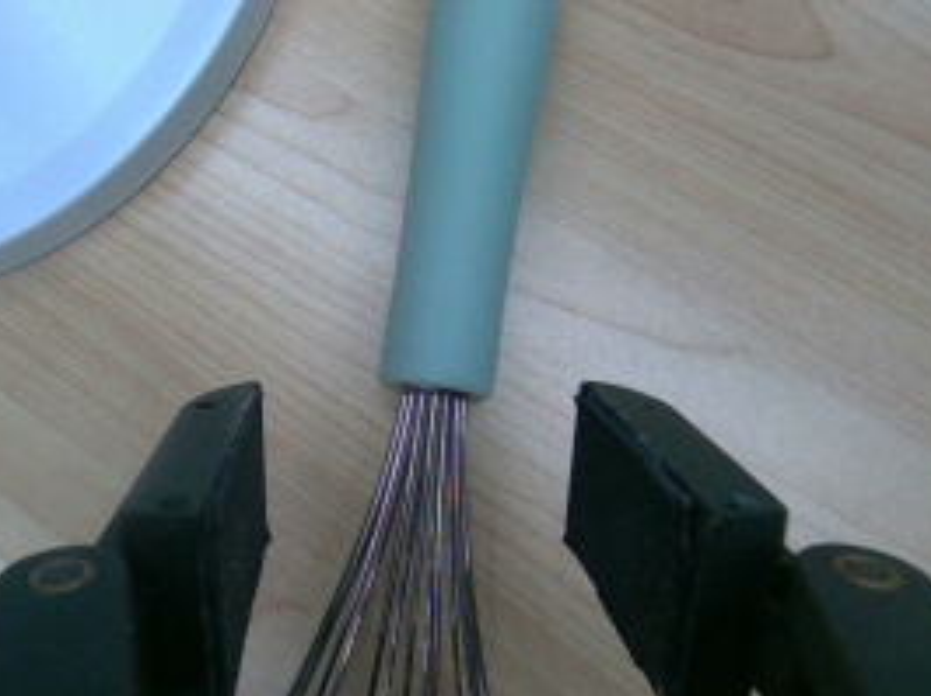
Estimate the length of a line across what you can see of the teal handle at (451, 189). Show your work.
True span ≈ 2.1 cm
Edge pixels: (409, 184), (520, 199)
Span in pixels = sqrt((520 - 409)^2 + (199 - 184)^2) = 112 px
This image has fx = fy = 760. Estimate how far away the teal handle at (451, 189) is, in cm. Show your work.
Distance from the camera = focal length * true span / span in pixels = 760 * 2.1 / 112 = 14.2 cm
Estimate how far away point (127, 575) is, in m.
0.070
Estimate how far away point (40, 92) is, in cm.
16.0
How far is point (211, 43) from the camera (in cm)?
15.6
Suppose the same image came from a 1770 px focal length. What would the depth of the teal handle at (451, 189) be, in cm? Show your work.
Distance from the camera = focal length * true span / span in pixels = 1770 * 2.1 / 112 = 33.2 cm
